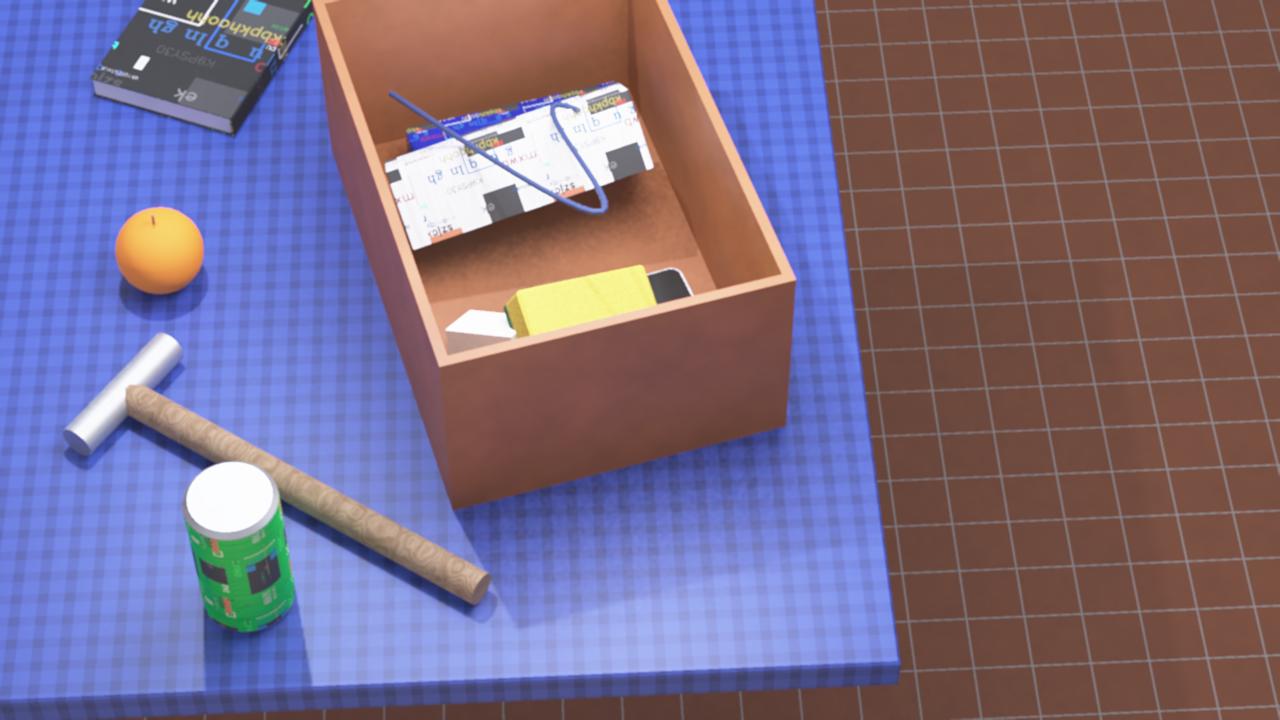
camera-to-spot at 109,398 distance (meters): 2.04
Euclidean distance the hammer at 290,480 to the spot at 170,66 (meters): 0.45
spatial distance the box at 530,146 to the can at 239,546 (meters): 0.42
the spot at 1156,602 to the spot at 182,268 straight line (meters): 1.18
